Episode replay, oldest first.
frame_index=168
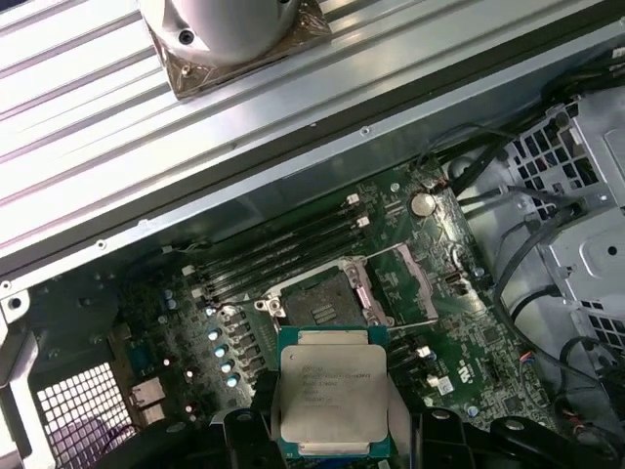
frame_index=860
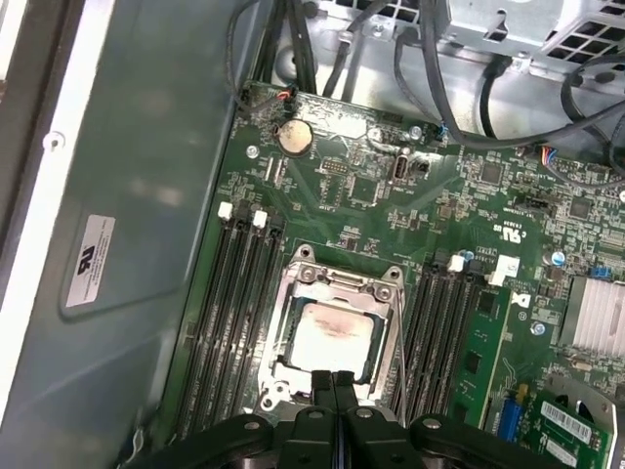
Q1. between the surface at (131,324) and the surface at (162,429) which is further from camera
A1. the surface at (162,429)

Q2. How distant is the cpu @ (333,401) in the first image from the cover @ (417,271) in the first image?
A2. I get 19.5 centimeters.

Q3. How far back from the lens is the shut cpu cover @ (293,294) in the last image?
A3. It's roughly 22.9 centimeters from the lens.

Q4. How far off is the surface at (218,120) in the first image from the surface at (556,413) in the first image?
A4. About 38.5 centimeters apart.

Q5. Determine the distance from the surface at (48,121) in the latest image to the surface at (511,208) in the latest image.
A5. The distance is about 23.6 centimeters.

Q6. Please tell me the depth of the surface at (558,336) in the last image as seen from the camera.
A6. It's about 23.4 centimeters away.

